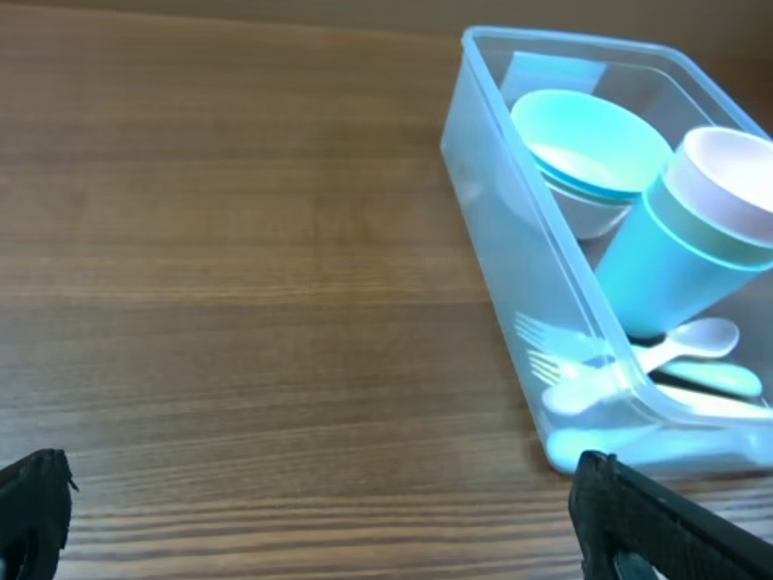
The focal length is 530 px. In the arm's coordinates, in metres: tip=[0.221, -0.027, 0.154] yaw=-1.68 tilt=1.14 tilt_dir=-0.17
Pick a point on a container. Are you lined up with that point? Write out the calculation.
Container: at (520, 62)
Going straight down, the gripper lands: below the image
Gap right in the image ≈ 0.163 m
Gap up in the image ≈ 0.355 m
Image right, in the arm's axes = (cos(yaw), sin(yaw)) = (cos(-1.68), sin(-1.68)) = (-0.109, -0.994)
Image up, in the arm's axes = (-sin(yaw), cos(yaw)) = (0.994, -0.109)
Move = gap right × image right + gap up × image up = 0.163 × (-0.109, -0.994) + 0.355 × (0.994, -0.109) = (0.335, -0.201) m
New position = tip + move = (0.221, -0.027) + (0.335, -0.201) = (0.556, -0.228) m
Distance to move = √(0.335² + (-0.201)²) = 0.391 m
Lined up (within 0.02 m)? 0.391 ≥ 0.02, so no
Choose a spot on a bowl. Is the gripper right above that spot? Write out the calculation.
Bowl: at (596, 145)
Going straight down, the gripper lands: below the image
Gap right in the image ≈ 0.232 m
Gap up in the image ≈ 0.313 m
Image right, in the arm's axes = (cos(yaw), sin(yaw)) = (cos(-1.68), sin(-1.68)) = (-0.109, -0.994)
Image up, in the arm's axes = (-sin(yaw), cos(yaw)) = (0.994, -0.109)
Move = gap right × image right + gap up × image up = 0.232 × (-0.109, -0.994) + 0.313 × (0.994, -0.109) = (0.286, -0.265) m
New position = tip + move = (0.221, -0.027) + (0.286, -0.265) = (0.507, -0.292) m
Distance to move = √(0.286² + (-0.265)²) = 0.390 m
Lined up (within 0.02 m)? 0.390 ≥ 0.02, so no
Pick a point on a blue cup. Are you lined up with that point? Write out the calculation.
Blue cup: at (664, 281)
Going straight down, the gripper lands: below the image
Gap right in the image ≈ 0.209 m
Gap up in the image ≈ 0.157 m
Image right, in the arm's axes = (cos(yaw), sin(yaw)) = (cos(-1.68), sin(-1.68)) = (-0.109, -0.994)
Image up, in the arm's axes = (-sin(yaw), cos(yaw)) = (0.994, -0.109)
Move = gap right × image right + gap up × image up = 0.209 × (-0.109, -0.994) + 0.157 × (0.994, -0.109) = (0.133, -0.225) m
New position = tip + move = (0.221, -0.027) + (0.133, -0.225) = (0.354, -0.252) m
Distance to move = √(0.133² + (-0.225)²) = 0.261 m
Lined up (within 0.02 m)? 0.261 ≥ 0.02, so no
